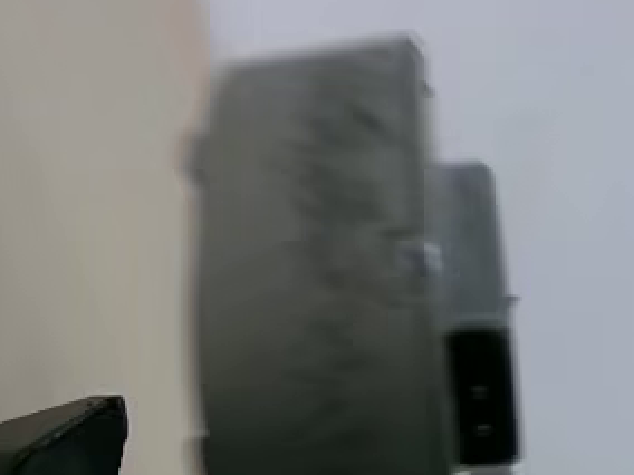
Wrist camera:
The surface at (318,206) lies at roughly 9.4 cm from the camera.
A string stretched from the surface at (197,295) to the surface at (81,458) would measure 2.0 cm.
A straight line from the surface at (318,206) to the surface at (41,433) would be 3.6 cm long.
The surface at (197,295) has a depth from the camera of 9.3 cm.
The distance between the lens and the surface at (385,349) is 8.7 cm.
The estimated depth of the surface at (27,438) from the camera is 8.1 cm.
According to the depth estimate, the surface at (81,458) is 8.6 cm from the camera.
